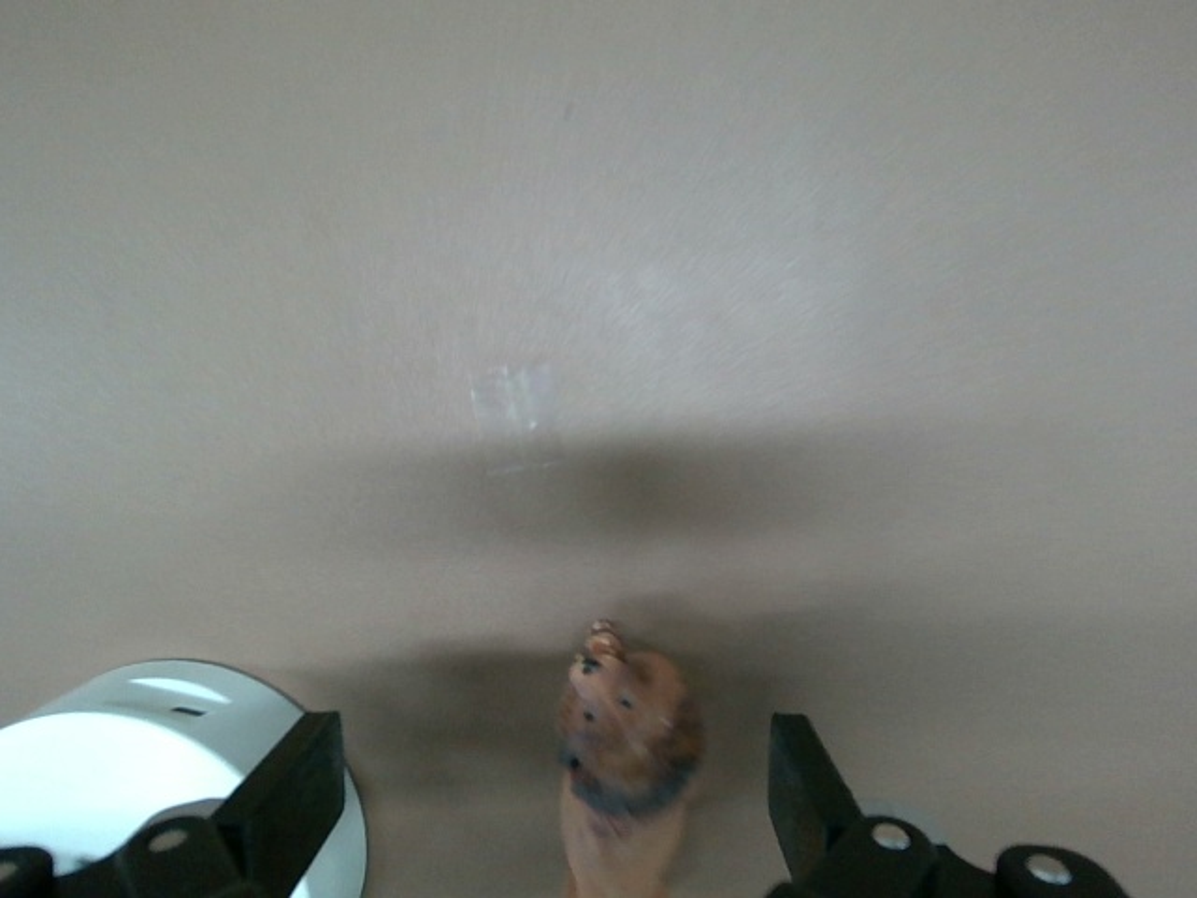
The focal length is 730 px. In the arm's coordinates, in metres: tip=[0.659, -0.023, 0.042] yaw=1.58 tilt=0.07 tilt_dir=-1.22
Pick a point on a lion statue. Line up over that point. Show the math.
Lion statue: pixel (627, 738)
Going straight down, the gripper lands at: (562, 719)
Offset right in the image ≈ 0.016 m
Offset up in the image ≈ -0.002 m
Image right, in the arm's axes = (cos(yaw), sin(yaw)) = (cos(1.58), sin(1.58)) = (-0.009, 1.000)
Image up, in the arm's axes = (-sin(yaw), cos(yaw)) = (-1.000, -0.009)
Move = offset right * image right + offset up * image up = 0.016 * (-0.009, 1.000) + (-0.002) * (-1.000, -0.009) = (0.002, 0.016) m
New position = tip + move = (0.659, -0.023) + (0.002, 0.016) = (0.661, -0.007) m
Distance to move = sqrt(0.002^2 + 0.016^2) = 0.016 m
Lined up before the move (within 0.02 m)? 0.016 < 0.02, so yes
